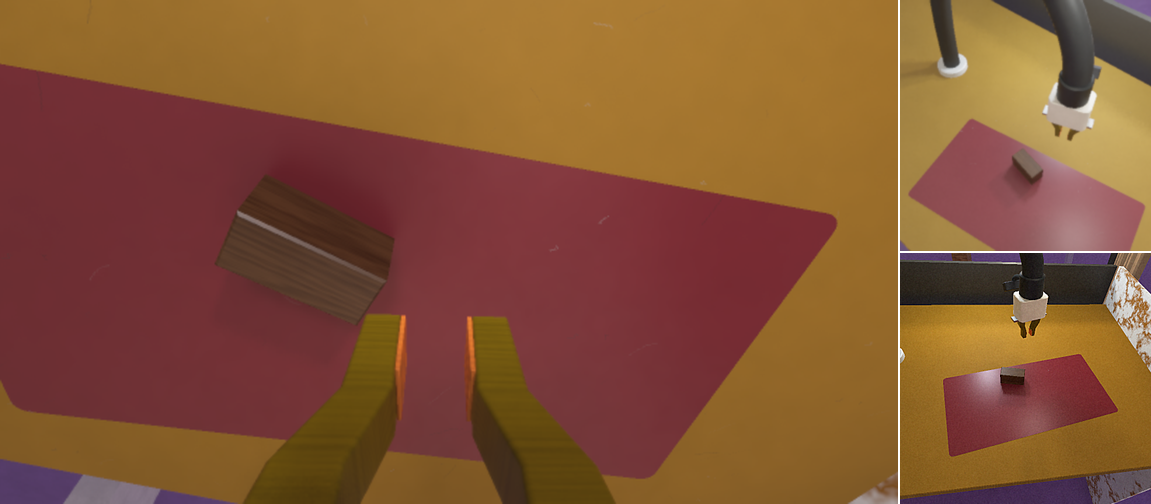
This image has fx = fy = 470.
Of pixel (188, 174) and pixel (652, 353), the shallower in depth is pixel (188, 174).
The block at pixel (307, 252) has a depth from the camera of 22.4 cm.
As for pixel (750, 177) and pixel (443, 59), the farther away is pixel (750, 177).
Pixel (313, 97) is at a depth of 22.7 cm.
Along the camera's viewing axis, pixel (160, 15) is 20.8 cm out.
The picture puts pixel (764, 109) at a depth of 23.2 cm.
